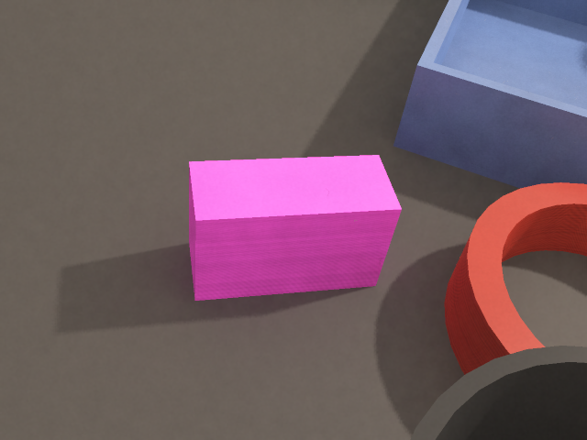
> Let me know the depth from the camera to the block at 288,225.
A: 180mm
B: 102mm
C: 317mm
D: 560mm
A
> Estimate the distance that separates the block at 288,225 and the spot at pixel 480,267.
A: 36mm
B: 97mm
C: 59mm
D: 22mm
C
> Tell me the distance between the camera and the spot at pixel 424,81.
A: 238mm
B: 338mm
A
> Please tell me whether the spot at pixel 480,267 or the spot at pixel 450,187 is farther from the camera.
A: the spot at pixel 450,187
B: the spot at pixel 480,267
A
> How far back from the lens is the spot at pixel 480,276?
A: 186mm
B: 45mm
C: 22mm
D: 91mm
A
